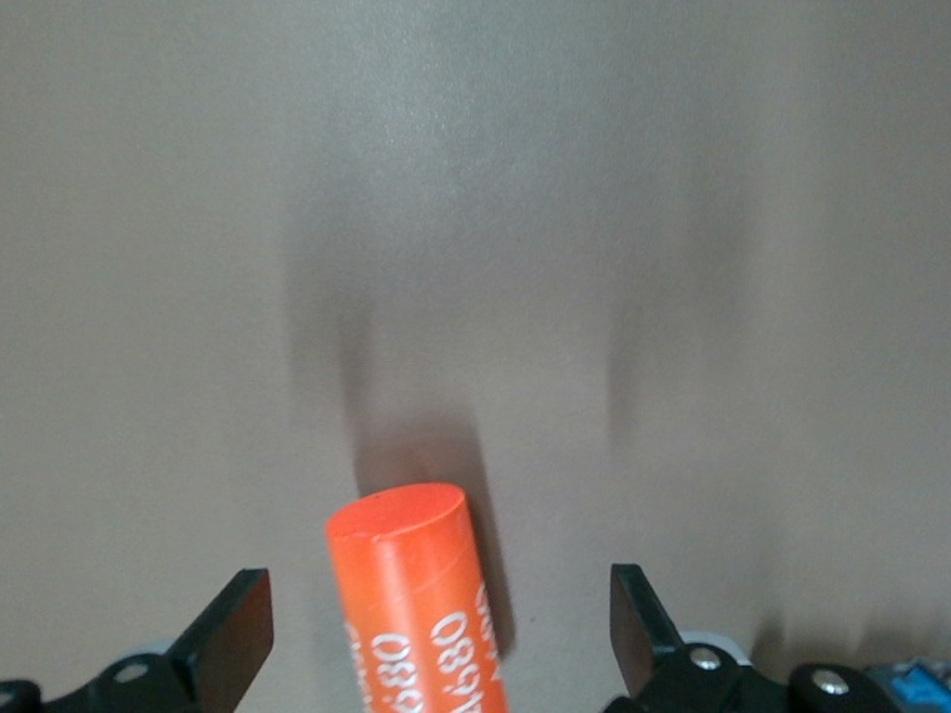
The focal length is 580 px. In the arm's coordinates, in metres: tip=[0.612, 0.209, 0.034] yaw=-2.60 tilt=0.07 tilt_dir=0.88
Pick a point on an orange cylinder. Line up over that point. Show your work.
Orange cylinder: at (404, 557)
Where the gripper would land: (447, 566)
Error right in the picture ≈ -0.013 m
Error up in the picture ≈ 0.004 m
Picture right, in the arm's axes = (cos(yaw), sin(yaw)) = (cos(-2.60), sin(-2.60)) = (-0.857, -0.516)
Picture up, in the arm's axes = (-sin(yaw), cos(yaw)) = (0.516, -0.857)
Move = error right × picture right + error up × picture up = -0.013 × (-0.857, -0.516) + 0.004 × (0.516, -0.857) = (0.013, 0.003) m
Target = tip + move = (0.612, 0.209) + (0.013, 0.003) = (0.625, 0.212) m
Distance to move = √(0.013² + 0.003²) = 0.013 m
Lined up before moving (within 0.02 m)? 0.013 < 0.02, so yes
